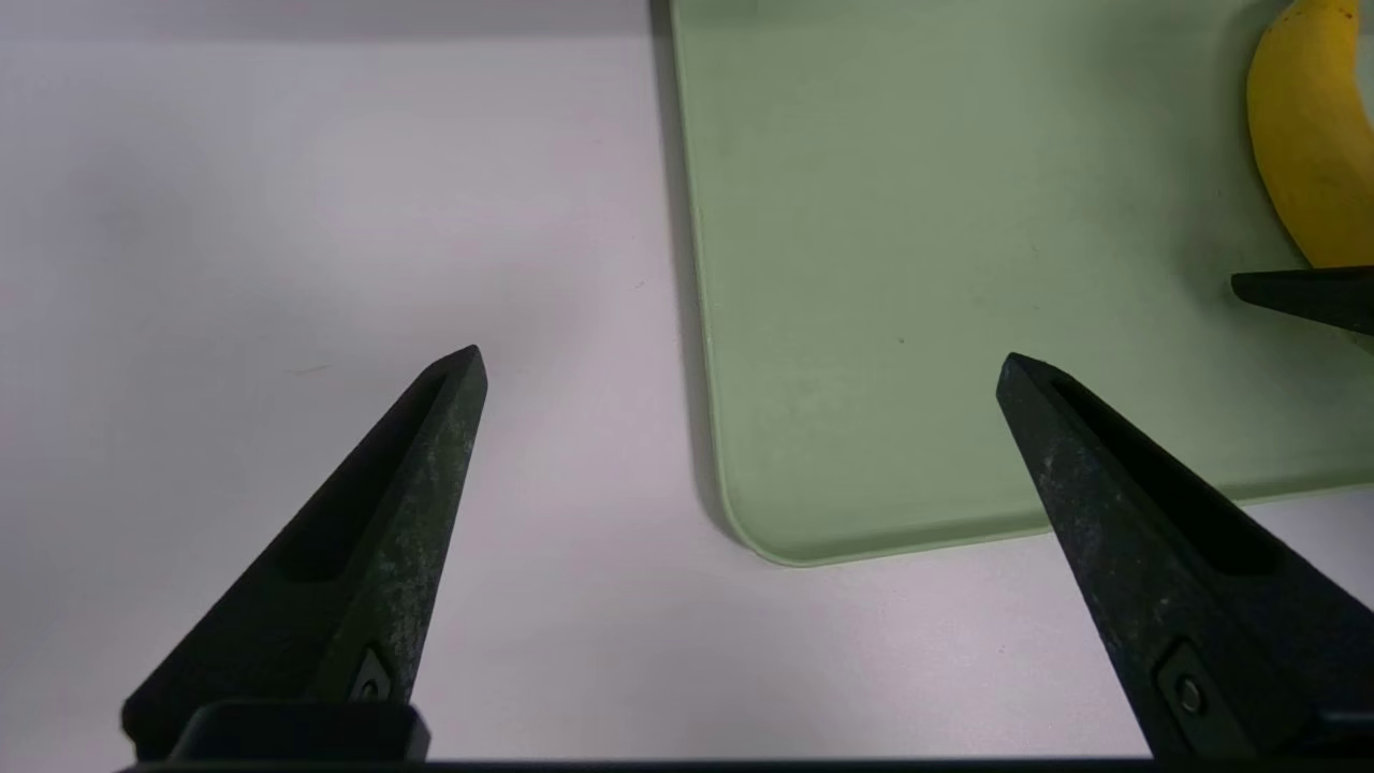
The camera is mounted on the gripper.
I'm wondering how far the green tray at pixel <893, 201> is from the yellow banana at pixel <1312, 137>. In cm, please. roughly 18.9cm
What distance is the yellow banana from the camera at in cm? roughly 30.4cm
